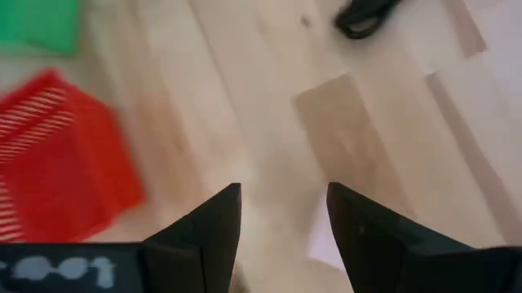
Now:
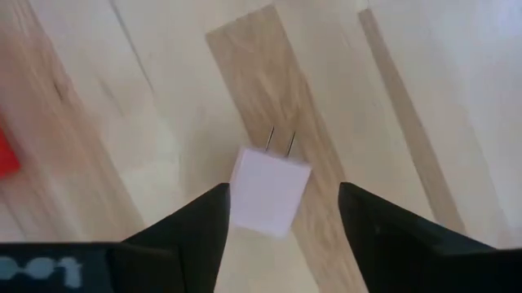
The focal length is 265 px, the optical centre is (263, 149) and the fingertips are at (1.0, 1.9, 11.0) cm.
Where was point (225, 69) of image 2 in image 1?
[307, 126]
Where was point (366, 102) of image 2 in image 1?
[437, 154]
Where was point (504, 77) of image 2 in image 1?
out of view
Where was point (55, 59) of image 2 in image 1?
[178, 123]
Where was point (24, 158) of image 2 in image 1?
[148, 194]
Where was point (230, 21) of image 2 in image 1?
[313, 87]
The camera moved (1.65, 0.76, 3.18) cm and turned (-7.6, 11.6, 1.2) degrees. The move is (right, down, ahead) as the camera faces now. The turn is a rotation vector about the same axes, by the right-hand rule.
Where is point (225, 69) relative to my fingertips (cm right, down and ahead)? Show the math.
In image 1: (307, 126)
Lens distortion: small
Without the rotation = (307, 126) rotated by (7.6, -11.6, -1.2) degrees = (252, 90)
Parallax in x = 252 - 225 = 27 px
Pixels from centre = 252 - 263 = -11 px
Depth = (focal length * move right - pixels from centre * move ahead) / parallax = (265 * 1.65 - (-11) * 3.18) / 27 = (437.25 - (-34.98)) / 27 = 472.23 / 27 = 17.5 cm
Right of the camera = (x - centre x) * depth / focal length = (225 - 263) * 17.5 / 265 = -2.5 cm
Down from the camera = (y - centre y) * depth / focal length = (69 - 149) * 17.5 / 265 = -5.3 cm
Offset = (right, down, depth) - fingertips = (-2.5, -5.3, 17.5) - (1.0, 1.9, 11.0) = (-3.5, -7.2, 6.5) cm
Would closing now pinch that exact spot? no
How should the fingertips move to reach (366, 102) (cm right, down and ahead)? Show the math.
In image 1: (437, 154)
Lens distortion: small, but the point shifts too little to triangulate reliably
Depth by eye ~ 17.1 cm
Right of the camera = (x - centre x) * depth / focal length = (366 - 263) * 17.1 / 265 = 6.6 cm
Down from the camera = (y - centre y) * depth / focal length = (102 - 149) * 17.1 / 265 = -3.0 cm
Offset = (right, down, depth) - fingertips = (6.6, -3.0, 17.1) - (1.0, 1.9, 11.0) = (5.6, -4.9, 6.1) cm
Would closing now pinch that exact spot? no
